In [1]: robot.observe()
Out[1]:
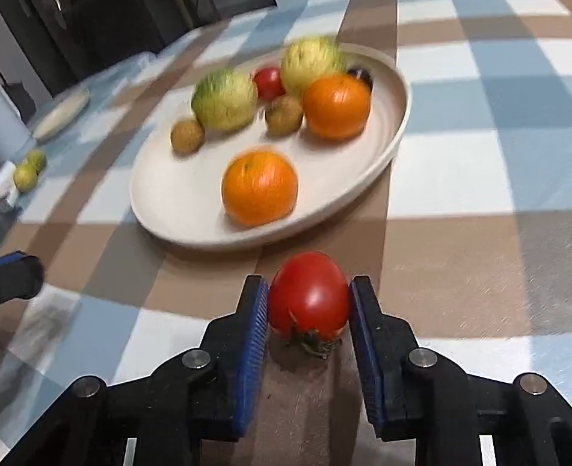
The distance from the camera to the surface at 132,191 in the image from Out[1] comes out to 0.232 m.
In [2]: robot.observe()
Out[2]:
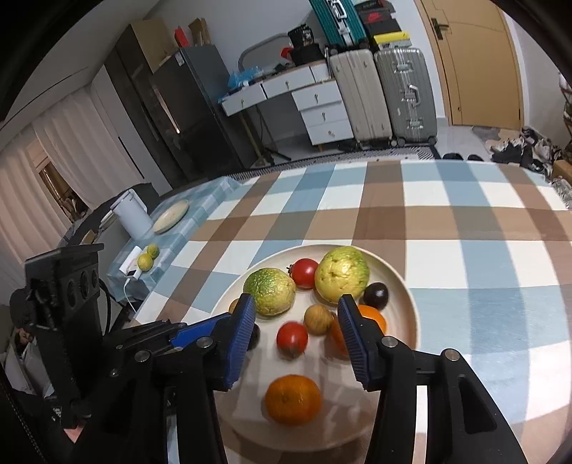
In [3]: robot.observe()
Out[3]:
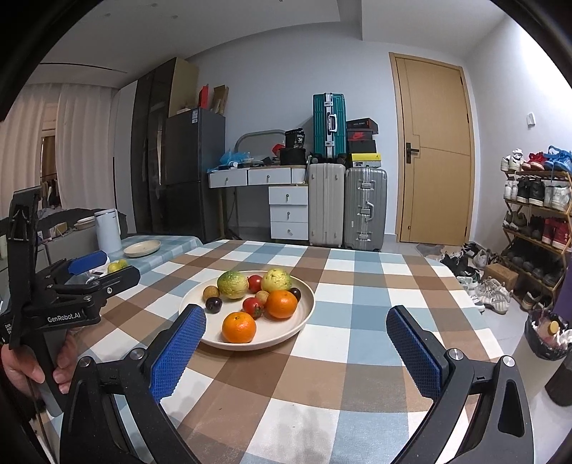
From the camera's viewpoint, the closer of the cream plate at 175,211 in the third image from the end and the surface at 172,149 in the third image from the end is the cream plate at 175,211 in the third image from the end.
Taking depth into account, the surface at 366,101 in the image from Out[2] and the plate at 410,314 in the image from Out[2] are 1.566 m apart.
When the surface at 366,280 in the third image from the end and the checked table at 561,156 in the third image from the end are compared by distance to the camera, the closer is the surface at 366,280 in the third image from the end.
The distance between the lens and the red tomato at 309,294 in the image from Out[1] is 0.116 m.
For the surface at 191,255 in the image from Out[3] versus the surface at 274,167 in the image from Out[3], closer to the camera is the surface at 191,255 in the image from Out[3].
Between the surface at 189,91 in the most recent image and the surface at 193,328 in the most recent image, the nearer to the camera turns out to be the surface at 193,328 in the most recent image.
